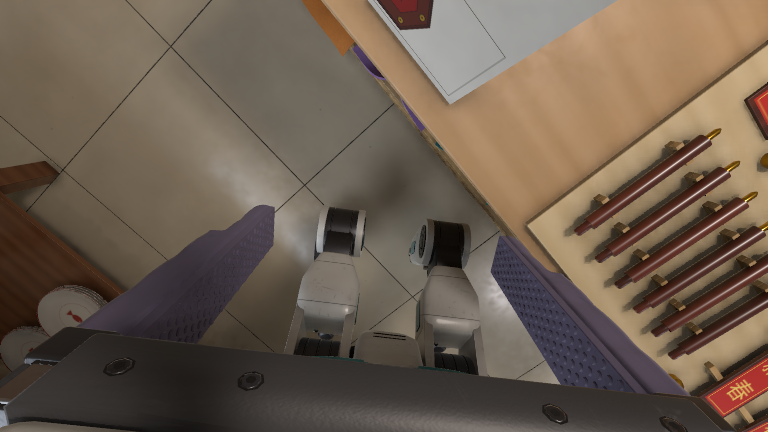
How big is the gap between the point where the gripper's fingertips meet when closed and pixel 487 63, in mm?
201

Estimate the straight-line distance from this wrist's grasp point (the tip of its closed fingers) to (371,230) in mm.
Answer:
1118

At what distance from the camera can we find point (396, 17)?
1.129 ft

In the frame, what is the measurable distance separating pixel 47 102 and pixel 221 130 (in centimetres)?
57.3

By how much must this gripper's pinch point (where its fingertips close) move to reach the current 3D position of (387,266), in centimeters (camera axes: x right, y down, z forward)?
(1.2, 18.0, 116.1)

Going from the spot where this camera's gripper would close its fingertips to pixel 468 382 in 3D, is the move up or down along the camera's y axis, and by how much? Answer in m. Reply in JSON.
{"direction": "down", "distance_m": 0.020}

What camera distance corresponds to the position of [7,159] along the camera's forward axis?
124.3 centimetres

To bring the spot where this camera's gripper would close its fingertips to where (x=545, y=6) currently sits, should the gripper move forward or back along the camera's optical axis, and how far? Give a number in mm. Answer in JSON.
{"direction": "forward", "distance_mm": 36}

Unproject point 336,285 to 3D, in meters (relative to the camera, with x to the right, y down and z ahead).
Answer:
(-0.098, 0.143, 0.734)

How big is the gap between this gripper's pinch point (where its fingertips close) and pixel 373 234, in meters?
1.123

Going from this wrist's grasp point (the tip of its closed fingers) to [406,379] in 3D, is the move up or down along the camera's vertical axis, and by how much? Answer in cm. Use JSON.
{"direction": "down", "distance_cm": 1.9}

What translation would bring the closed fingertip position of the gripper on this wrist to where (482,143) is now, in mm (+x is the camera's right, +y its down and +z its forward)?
(110, -96, 193)

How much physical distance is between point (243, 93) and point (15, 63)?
2.391 feet

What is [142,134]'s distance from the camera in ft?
3.995

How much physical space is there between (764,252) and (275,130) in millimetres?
1188

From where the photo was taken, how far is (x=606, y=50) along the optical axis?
1.221 ft

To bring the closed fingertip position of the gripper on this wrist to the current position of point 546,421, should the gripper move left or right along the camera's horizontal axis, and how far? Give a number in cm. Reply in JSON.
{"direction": "right", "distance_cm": 2.9}

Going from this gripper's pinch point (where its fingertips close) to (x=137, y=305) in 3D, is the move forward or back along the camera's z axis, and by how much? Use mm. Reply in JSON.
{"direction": "back", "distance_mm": 108}

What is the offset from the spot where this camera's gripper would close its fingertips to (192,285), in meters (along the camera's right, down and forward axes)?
(-0.063, 0.008, -0.093)

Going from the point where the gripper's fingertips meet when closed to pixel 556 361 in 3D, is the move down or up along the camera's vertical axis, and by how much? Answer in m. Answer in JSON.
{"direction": "down", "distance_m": 0.040}
